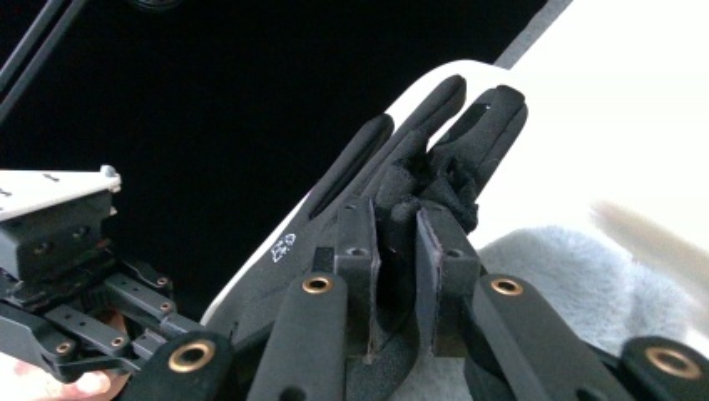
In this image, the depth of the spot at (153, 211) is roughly 871 millimetres.
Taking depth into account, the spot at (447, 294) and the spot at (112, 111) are 864 millimetres apart.
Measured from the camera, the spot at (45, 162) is 728 millimetres away.
